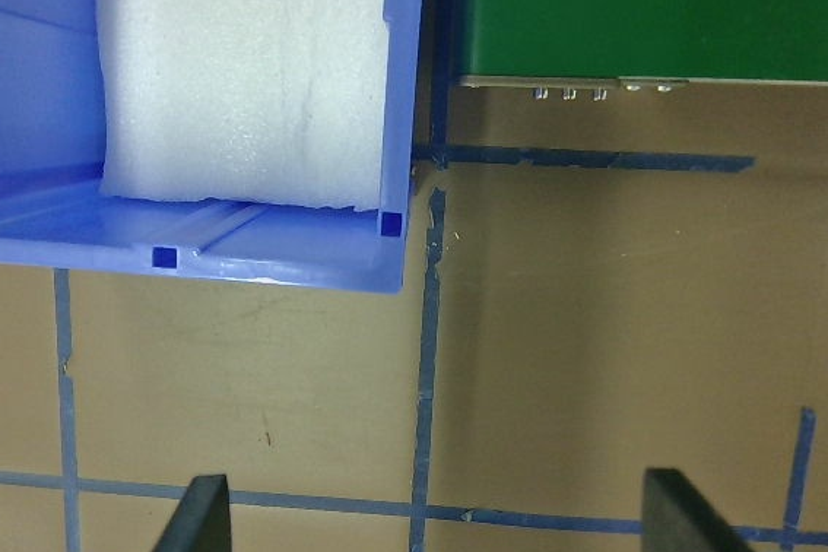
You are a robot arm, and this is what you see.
| forward TCP travel left to the white foam (cm) | 24 |
| tool-frame up/down offset to the white foam (cm) | 15 up |
| sideways alignment to the white foam (cm) | 9 left |
